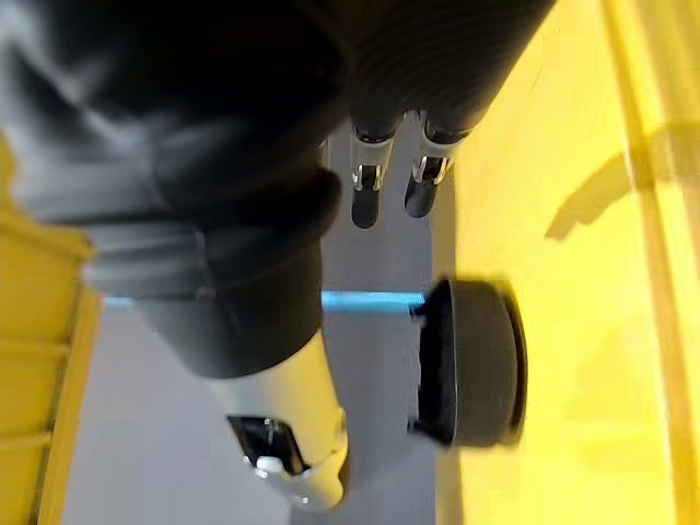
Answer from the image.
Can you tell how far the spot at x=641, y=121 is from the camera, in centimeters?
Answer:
17.0 cm
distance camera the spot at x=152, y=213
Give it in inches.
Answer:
2.1 in
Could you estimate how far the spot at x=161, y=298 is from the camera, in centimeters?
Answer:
6.5 cm
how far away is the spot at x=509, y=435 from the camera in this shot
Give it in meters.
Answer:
0.315 m
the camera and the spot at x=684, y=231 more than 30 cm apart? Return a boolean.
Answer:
false
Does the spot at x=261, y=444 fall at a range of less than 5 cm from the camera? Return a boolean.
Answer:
false
